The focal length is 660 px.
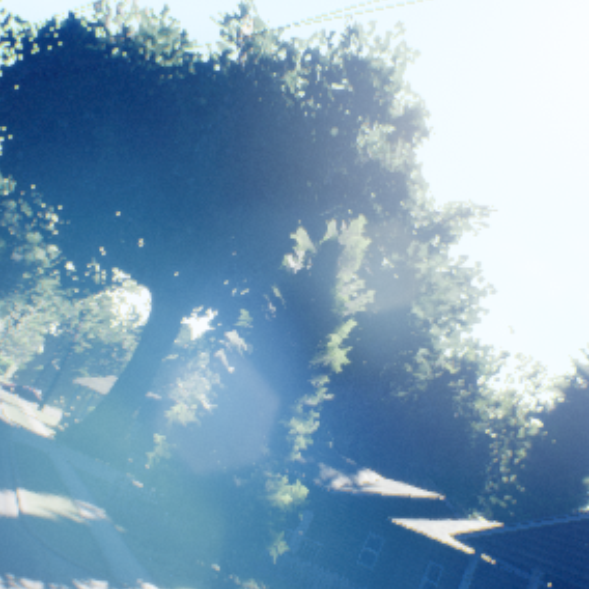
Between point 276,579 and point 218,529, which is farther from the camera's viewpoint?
point 276,579

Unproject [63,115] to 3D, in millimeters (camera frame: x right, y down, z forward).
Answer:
(-14641, -11261, 43316)

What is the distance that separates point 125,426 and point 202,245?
52.0ft

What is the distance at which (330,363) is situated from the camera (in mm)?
24130

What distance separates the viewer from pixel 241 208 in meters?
40.2

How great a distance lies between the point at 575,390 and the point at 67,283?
3949 cm

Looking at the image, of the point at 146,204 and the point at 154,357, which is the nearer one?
the point at 146,204

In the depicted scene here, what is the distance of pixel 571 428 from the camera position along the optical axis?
49494 mm

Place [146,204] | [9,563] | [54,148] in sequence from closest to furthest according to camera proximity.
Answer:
[9,563] → [54,148] → [146,204]

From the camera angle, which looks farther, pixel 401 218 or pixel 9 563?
pixel 401 218

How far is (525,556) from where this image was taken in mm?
18302

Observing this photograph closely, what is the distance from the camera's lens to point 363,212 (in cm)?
5526

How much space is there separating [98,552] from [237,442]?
7.15m

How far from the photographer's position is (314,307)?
24620 millimetres

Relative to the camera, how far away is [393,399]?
176 ft

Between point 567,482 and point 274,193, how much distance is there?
3101 centimetres

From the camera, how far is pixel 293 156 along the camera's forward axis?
4190 centimetres

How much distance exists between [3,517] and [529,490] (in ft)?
147

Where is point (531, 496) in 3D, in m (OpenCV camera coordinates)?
(18.05, 15.44, 49.07)

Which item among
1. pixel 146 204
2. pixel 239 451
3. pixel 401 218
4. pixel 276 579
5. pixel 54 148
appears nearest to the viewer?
pixel 239 451

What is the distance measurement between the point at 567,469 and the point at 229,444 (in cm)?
3770

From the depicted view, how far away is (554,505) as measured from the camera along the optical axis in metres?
47.4

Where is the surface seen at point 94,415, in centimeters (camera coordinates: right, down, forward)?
(-1470, 909, 4894)
